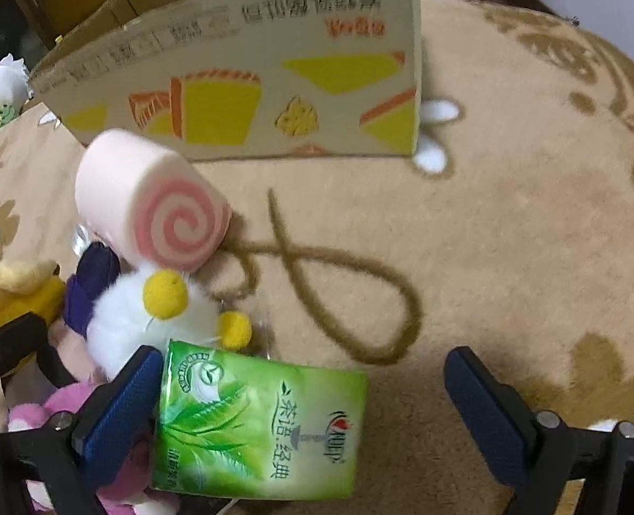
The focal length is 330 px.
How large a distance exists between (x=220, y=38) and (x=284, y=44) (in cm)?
2.9

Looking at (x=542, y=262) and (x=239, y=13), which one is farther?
(x=542, y=262)

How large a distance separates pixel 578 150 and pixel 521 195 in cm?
6.6

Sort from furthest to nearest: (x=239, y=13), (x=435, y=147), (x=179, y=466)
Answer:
(x=435, y=147) > (x=239, y=13) > (x=179, y=466)

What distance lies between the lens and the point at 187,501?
0.10 metres

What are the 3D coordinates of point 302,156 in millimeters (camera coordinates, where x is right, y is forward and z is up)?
(-9, 193, 60)

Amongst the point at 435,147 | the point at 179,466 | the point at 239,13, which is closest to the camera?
the point at 179,466

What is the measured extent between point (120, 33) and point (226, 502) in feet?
0.70

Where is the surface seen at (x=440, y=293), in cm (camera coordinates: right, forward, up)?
(5.6, 14.4, -1.6)

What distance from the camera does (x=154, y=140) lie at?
19.2 cm

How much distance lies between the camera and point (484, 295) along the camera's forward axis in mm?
139

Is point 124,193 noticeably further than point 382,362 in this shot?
No

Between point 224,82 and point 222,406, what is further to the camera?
point 224,82

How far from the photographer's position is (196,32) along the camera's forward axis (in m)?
0.12

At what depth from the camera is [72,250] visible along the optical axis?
0.663ft

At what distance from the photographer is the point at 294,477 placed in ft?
0.31

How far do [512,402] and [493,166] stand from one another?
5.46 inches

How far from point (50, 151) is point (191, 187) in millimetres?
309

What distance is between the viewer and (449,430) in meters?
0.12

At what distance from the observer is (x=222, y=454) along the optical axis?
0.281 feet

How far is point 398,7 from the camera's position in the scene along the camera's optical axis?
9.9 centimetres

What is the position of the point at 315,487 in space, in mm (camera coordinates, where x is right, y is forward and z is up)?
(0, 97, -80)

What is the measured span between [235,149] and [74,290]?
0.408 feet
